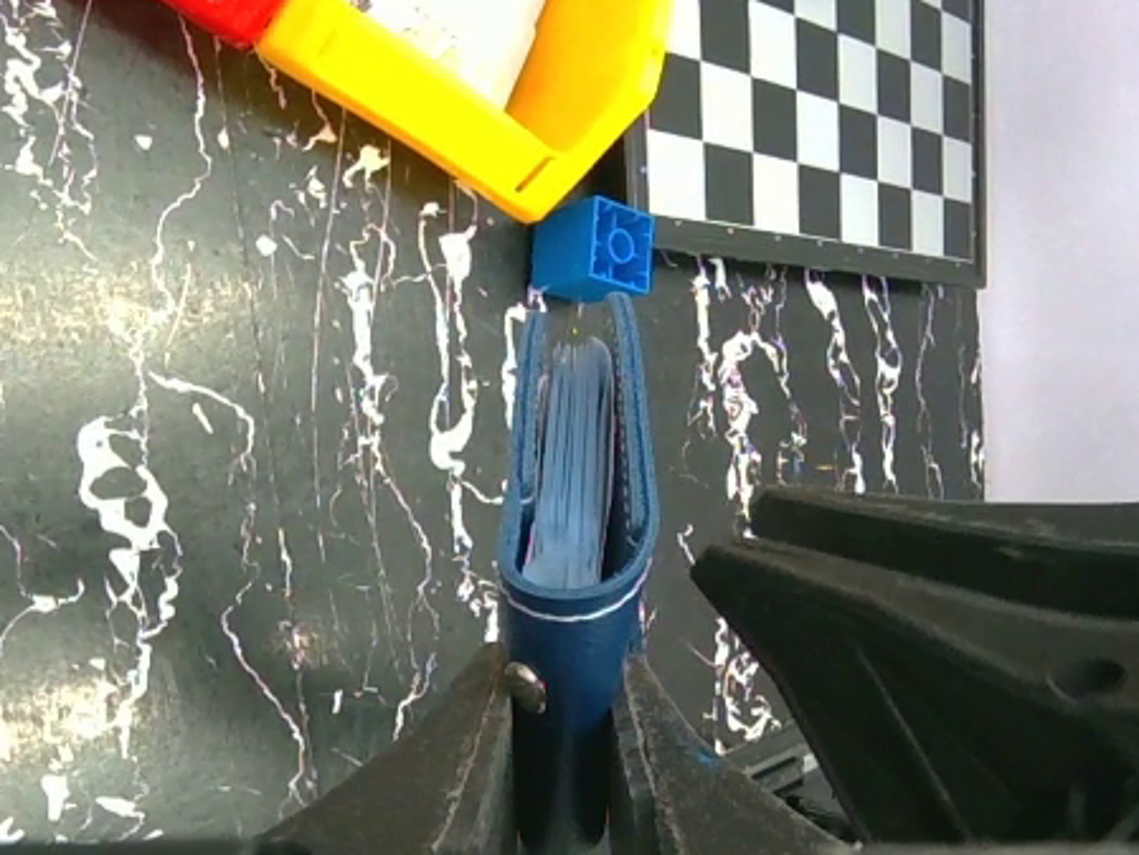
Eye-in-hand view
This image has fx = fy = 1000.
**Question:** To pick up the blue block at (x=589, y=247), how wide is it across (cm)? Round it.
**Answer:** 5 cm

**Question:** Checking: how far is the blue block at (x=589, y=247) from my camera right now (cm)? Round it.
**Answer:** 39 cm

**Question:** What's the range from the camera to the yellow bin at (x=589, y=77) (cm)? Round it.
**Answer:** 37 cm

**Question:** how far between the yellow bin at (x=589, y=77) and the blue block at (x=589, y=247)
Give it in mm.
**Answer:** 61 mm

